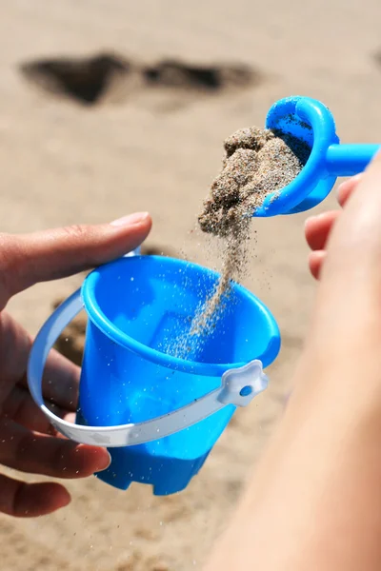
real distance the bucket handle at column 144, row 430 to the bucket rim at column 163, row 356 ... 4.9 centimeters
real distance the blue plastic bucket at column 150, row 372 to pixel column 333, row 485 ... 20.3 centimeters
real distance pixel column 16, row 350 to pixel column 351, row 167 ... 27.9 centimeters
the blue plastic bucket at column 150, row 372 depth (from camera) ... 59.2 centimeters
the bucket rim at column 163, row 356 z distance from camera ... 56.6 centimeters
depth to the bucket handle at column 144, row 430 ... 58.7 centimeters
